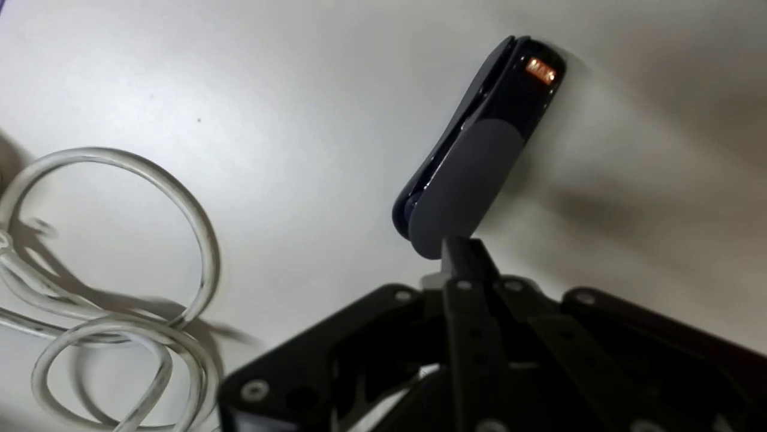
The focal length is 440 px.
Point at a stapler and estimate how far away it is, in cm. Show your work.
Position in the image: (522, 90)
Edge pixels: (414, 248), (545, 44)
Size in the image = √((545 − 414)² + (248 − 44)²) = 242 px
True size ≈ 12.3 cm
Distance = focal length × true size / size in the image = 440 × 12.3 / 242 = 22.4 cm
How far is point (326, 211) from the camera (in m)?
0.288
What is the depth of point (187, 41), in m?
0.258
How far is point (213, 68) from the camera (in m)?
0.263
